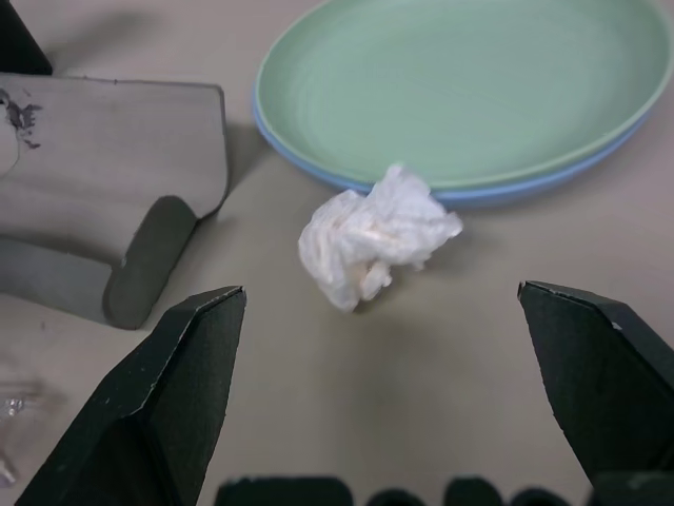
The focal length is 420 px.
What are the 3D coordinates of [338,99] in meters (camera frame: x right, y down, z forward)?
(0.003, -0.083, 0.226)

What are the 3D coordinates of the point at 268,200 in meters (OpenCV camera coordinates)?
(-0.030, -0.024, 0.196)

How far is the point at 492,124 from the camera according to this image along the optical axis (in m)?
0.203

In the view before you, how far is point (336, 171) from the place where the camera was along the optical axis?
161mm

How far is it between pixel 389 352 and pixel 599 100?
0.154m

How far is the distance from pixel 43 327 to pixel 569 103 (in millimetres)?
261

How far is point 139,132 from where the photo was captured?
0.204 metres

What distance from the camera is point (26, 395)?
0.160 meters

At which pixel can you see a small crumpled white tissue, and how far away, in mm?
[374, 237], 140 mm

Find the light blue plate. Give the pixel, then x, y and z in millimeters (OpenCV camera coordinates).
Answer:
[487,195], at (54, -20, 145)

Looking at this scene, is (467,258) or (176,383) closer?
(176,383)

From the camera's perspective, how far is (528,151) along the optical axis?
0.612ft

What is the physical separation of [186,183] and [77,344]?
0.087 m

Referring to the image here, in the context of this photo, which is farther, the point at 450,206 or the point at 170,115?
the point at 170,115

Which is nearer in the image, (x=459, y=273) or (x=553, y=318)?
(x=553, y=318)

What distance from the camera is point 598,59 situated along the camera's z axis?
0.677 feet

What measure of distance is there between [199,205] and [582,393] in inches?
6.71

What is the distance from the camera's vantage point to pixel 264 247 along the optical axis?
0.595 feet

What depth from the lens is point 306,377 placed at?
0.147 meters
